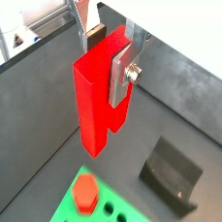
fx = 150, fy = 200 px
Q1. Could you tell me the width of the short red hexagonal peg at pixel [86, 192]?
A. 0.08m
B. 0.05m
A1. B

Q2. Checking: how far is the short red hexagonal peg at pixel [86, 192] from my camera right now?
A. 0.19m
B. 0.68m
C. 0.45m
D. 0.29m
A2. D

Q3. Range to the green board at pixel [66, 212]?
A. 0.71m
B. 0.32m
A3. B

